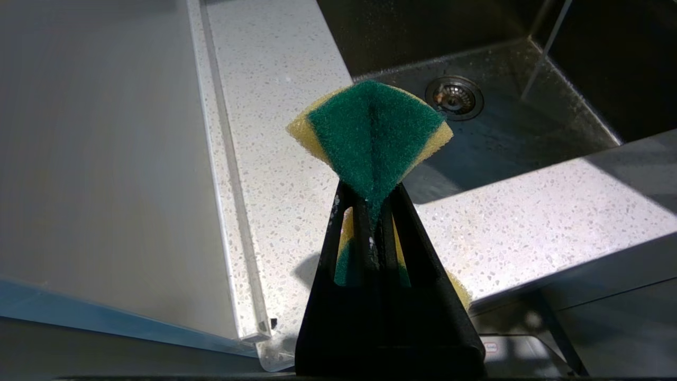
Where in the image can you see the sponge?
[370,133]

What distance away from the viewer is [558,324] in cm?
96.0

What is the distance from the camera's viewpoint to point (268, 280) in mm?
309

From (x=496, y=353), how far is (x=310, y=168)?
76.8cm

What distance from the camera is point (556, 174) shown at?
1.144 feet

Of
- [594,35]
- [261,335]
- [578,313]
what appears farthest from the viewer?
[578,313]

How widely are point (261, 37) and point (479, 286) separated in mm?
411

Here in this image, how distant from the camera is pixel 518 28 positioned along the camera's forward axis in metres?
0.730

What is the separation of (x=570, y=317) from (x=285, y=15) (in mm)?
1017

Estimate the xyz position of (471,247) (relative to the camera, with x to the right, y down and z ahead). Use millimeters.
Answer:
(122, 48, 315)

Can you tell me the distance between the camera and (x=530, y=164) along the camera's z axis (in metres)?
0.623

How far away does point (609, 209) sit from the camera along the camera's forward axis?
0.330 m

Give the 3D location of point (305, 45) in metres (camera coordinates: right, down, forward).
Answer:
(-0.045, -0.201, 0.459)

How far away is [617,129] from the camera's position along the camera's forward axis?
0.636 metres

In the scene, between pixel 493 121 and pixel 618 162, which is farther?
pixel 493 121

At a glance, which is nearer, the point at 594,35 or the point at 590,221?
the point at 590,221

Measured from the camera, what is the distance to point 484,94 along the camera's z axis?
0.701 m

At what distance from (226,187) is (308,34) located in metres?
0.276
